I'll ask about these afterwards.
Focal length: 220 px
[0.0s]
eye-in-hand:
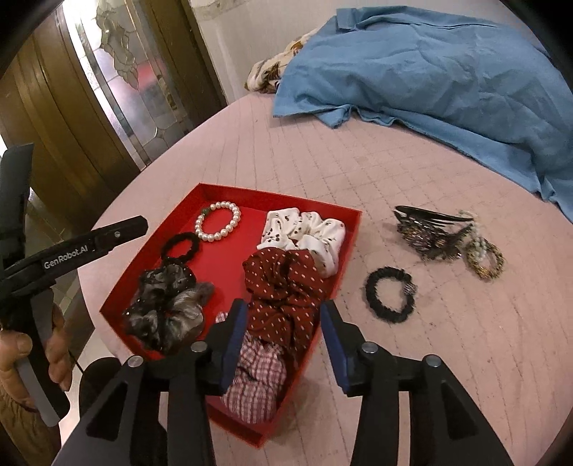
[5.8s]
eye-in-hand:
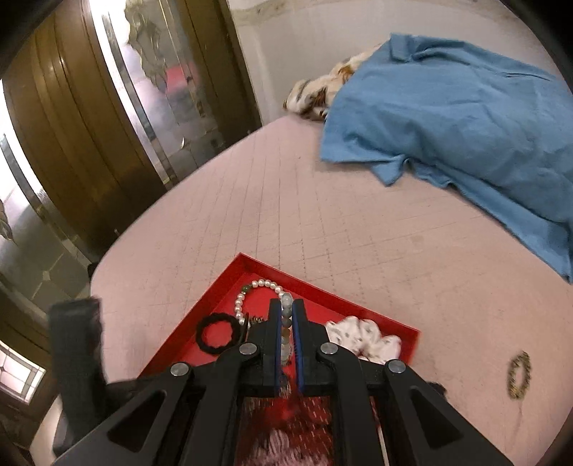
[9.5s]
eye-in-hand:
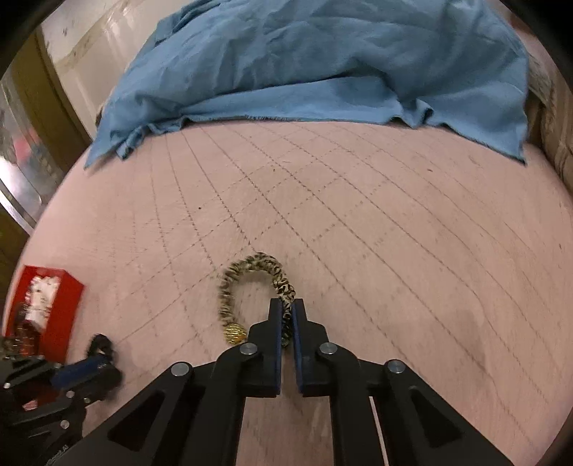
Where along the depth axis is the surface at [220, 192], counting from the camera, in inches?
The distance from the camera to the surface at [220, 192] is 8.1 inches.
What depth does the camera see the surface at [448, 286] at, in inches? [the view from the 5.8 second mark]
Measured from the camera, the surface at [448, 286] is 9.0 inches away.
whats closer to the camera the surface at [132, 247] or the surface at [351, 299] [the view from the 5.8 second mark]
Of the surface at [132, 247] and the surface at [351, 299], the camera is closer to the surface at [351, 299].
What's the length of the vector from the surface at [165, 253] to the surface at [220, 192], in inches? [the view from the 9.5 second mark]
The straight-line distance between the surface at [165, 253] and the surface at [220, 192] is 3.2 inches.
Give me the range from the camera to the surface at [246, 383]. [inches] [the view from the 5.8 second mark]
The distance from the camera to the surface at [246, 383] is 2.5 inches.
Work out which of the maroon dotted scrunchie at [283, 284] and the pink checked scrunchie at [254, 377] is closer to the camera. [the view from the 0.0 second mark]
Of the maroon dotted scrunchie at [283, 284] and the pink checked scrunchie at [254, 377], the shallower in depth is the pink checked scrunchie.
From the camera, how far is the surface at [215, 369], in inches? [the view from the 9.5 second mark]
The z-distance from the camera to the surface at [215, 369] is 2.5 inches.
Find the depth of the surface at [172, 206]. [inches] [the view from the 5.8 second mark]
The distance from the camera to the surface at [172, 206] comes out to 18.4 inches.
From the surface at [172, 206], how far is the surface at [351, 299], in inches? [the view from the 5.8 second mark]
The Euclidean distance from the surface at [172, 206] to the surface at [351, 299] measures 17.2 inches.
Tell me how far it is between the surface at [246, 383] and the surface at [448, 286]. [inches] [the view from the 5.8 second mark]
The vector from the surface at [246, 383] to the surface at [448, 286] has a length of 11.3 inches.
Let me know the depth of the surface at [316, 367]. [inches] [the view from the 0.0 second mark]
The scene depth at the surface at [316, 367] is 6.6 inches.
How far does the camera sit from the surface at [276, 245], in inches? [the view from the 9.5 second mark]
The distance from the camera to the surface at [276, 245] is 6.3 inches.
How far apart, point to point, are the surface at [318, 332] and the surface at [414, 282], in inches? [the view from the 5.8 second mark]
The surface at [318, 332] and the surface at [414, 282] sit about 8.6 inches from each other.
